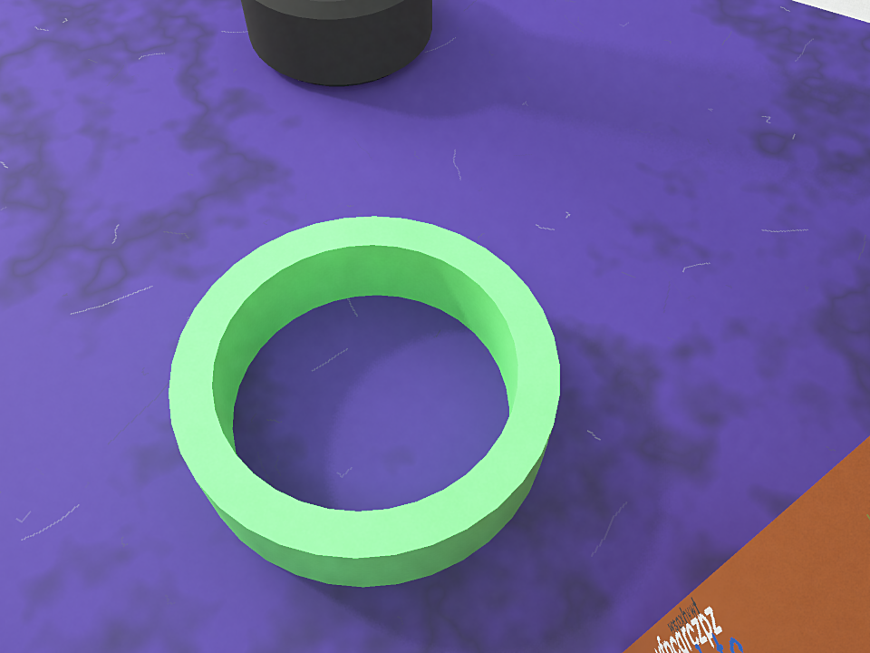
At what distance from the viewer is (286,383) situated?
0.710ft

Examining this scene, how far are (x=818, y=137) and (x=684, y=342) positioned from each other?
0.348ft

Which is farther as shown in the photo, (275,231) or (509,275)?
(275,231)

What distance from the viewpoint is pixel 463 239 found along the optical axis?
0.21m

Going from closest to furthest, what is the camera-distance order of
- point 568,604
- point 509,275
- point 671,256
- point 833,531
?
point 833,531 < point 568,604 < point 509,275 < point 671,256

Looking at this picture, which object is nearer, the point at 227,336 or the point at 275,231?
the point at 227,336

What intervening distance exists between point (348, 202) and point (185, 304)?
6.2cm

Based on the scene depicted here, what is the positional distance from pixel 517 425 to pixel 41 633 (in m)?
0.12

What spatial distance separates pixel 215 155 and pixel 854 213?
21.5cm

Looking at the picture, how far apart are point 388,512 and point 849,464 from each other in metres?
0.11

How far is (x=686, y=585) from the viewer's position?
187 mm

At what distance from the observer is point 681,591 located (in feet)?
0.61

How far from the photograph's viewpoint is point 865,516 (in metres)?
0.08

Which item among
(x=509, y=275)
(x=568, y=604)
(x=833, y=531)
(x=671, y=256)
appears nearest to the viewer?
(x=833, y=531)

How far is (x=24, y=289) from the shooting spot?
0.764ft

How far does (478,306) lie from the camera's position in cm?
21.4

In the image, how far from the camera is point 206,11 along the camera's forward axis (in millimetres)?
308

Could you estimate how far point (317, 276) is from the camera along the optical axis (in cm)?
21.9

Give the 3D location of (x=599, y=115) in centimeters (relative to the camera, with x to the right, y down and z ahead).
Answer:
(5.9, -7.6, 27.7)

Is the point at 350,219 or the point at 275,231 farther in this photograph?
the point at 275,231

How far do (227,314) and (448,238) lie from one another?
0.06m

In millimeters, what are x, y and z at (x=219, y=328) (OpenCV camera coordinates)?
(-55, 1, 197)

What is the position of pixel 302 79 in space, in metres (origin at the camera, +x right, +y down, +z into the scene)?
(-0.048, -0.090, 0.279)
